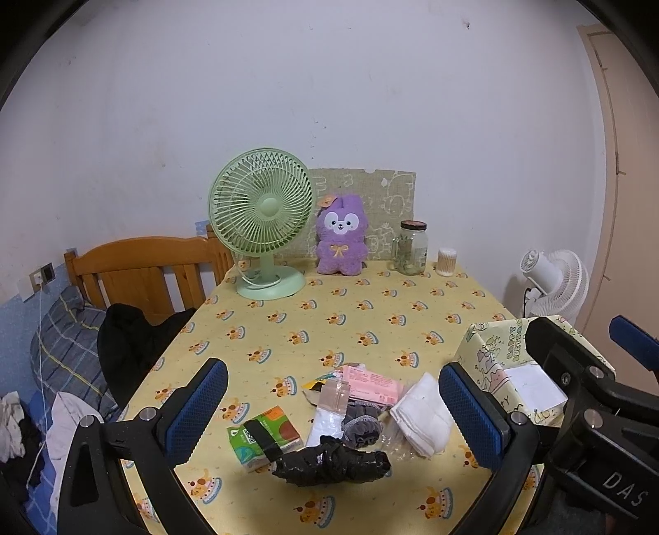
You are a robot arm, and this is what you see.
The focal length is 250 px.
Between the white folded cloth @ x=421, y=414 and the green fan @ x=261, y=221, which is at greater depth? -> green fan
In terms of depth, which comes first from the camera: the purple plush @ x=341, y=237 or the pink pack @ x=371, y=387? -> pink pack
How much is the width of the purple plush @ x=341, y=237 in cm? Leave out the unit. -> 12.4
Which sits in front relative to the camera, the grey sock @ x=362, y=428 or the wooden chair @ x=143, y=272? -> grey sock
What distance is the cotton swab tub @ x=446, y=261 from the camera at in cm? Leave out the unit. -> 65.0
